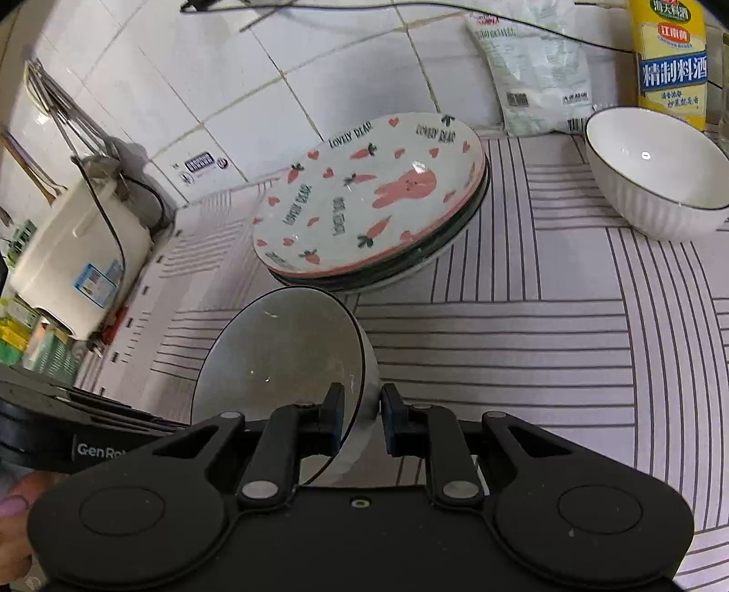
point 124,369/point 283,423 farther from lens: Point 124,369
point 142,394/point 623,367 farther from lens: Point 142,394
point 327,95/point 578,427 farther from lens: Point 327,95
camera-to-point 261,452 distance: 6.9 centimetres
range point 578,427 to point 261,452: 15.2 centimetres
